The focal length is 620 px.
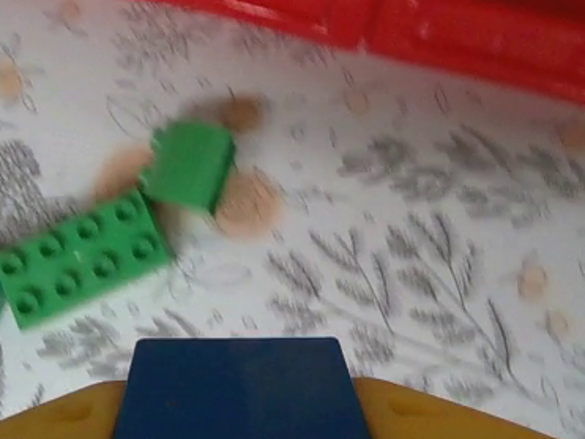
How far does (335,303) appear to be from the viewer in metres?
0.25

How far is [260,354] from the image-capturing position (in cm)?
9.4

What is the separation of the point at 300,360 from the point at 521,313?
0.610ft

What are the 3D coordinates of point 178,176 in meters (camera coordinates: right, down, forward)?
(-0.043, -0.016, 0.229)

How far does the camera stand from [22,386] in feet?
0.80

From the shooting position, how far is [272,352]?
9.4cm

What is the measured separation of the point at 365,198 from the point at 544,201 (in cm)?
7.3

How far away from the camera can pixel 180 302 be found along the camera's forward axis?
0.821 feet

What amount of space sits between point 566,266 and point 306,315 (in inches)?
4.16

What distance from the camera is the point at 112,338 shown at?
248 millimetres

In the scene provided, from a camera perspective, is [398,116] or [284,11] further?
[398,116]

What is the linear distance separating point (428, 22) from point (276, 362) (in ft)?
0.55

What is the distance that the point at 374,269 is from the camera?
0.836 ft

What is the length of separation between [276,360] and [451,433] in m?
0.03

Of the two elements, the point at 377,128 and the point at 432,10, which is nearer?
the point at 432,10

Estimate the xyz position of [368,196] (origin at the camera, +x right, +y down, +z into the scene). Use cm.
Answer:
(3.1, -1.0, 25.7)

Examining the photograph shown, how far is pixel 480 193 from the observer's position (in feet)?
0.85

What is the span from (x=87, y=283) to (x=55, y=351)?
0.04 meters

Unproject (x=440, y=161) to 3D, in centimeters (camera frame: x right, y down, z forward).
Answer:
(6.1, -2.4, 26.0)

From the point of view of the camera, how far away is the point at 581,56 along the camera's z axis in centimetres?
22.4

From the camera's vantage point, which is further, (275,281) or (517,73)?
(275,281)
